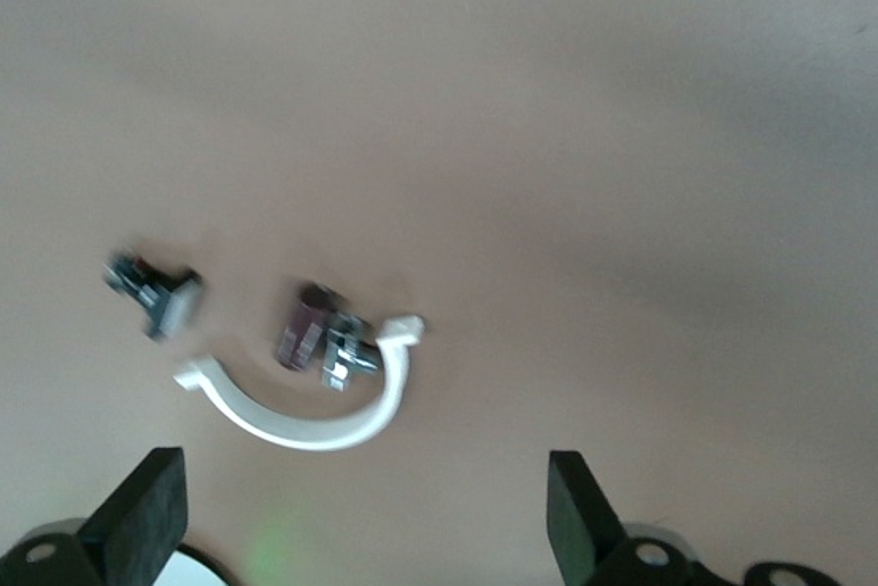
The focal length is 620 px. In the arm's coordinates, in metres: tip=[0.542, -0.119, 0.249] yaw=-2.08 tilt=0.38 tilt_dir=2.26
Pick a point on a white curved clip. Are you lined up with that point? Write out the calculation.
White curved clip: at (204, 375)
Spot straight below the gripper: (443, 177)
Gap right in the picture ~ -0.186 m
Gap up in the picture ~ -0.163 m
Picture right, in the arm's axes = (cos(yaw), sin(yaw)) = (cos(-2.08), sin(-2.08)) = (-0.487, -0.873)
Picture up, in the arm's axes = (-sin(yaw), cos(yaw)) = (0.873, -0.487)
Move = gap right * picture right + gap up * picture up = -0.186 * (-0.487, -0.873) + (-0.163) * (0.873, -0.487) = (-0.052, 0.242) m
New position = tip + move = (0.542, -0.119) + (-0.052, 0.242) = (0.490, 0.123) m
Distance to move = sqrt((-0.052)**2 + 0.242**2) = 0.248 m
Lined up (within 0.02 m)? 0.248 >= 0.02, so no
